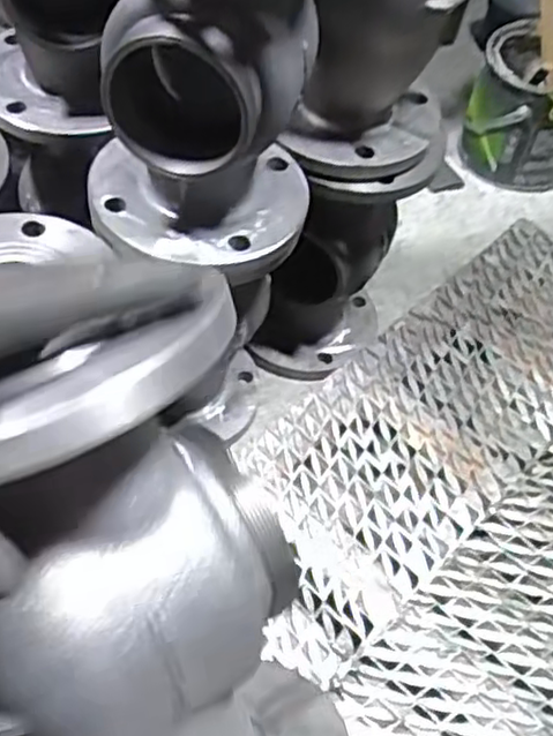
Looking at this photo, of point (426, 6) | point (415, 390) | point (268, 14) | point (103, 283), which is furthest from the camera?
point (415, 390)

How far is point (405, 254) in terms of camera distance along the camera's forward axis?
109.2 centimetres

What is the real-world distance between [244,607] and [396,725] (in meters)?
0.25

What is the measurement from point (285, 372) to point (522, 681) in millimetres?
436

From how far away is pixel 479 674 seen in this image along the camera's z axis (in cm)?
54.9

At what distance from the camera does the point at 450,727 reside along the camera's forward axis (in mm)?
524

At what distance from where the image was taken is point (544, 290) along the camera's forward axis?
786 mm

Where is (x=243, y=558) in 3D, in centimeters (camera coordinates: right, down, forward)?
(-1.4, 8.1, 33.1)

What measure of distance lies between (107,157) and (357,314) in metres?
0.42

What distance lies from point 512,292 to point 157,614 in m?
0.57

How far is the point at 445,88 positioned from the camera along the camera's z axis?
5.186 feet

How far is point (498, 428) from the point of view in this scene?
0.68 metres

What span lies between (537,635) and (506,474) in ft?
0.42

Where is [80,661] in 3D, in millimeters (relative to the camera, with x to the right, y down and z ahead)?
(-73, 109, 283)

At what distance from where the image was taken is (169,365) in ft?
0.84

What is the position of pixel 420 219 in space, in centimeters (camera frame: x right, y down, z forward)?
(19.3, -20.0, 112.4)

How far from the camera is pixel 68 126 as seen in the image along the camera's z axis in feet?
2.23

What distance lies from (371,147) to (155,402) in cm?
52.1

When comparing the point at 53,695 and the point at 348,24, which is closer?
the point at 53,695

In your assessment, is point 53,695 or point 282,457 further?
point 282,457

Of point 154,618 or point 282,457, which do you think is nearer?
point 154,618

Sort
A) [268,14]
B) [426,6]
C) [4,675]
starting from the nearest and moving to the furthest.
[4,675] < [268,14] < [426,6]

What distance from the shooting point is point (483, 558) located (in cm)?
60.3
